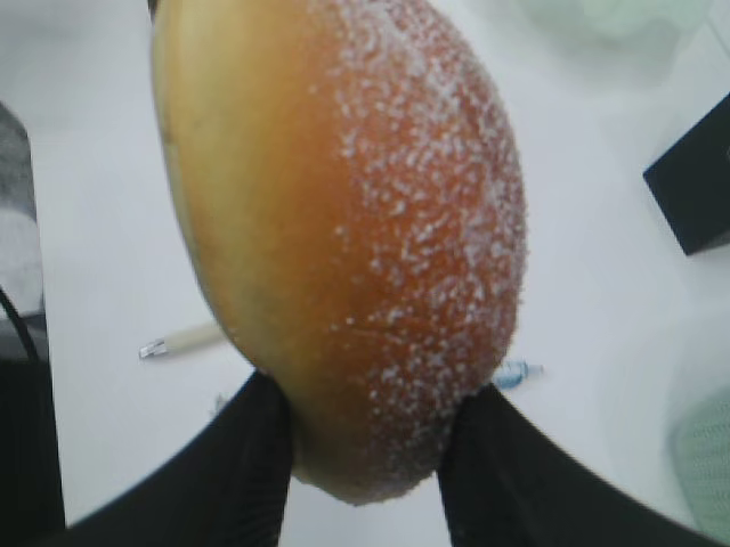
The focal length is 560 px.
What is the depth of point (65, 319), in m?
0.341
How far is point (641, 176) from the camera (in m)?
0.436
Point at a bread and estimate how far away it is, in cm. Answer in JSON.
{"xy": [340, 153], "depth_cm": 7.6}
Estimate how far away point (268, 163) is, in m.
0.078
